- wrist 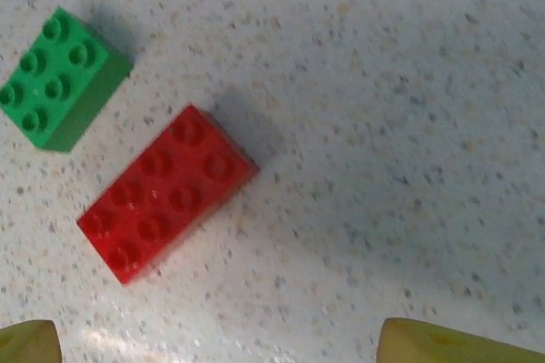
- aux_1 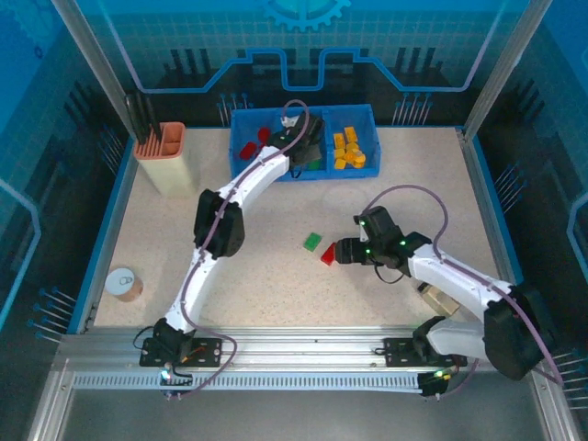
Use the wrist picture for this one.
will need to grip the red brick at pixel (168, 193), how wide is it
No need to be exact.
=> 3 cm
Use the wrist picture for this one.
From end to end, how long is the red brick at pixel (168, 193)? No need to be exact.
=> 6 cm
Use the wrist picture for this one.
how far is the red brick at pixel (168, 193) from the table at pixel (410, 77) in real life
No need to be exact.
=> 9 cm
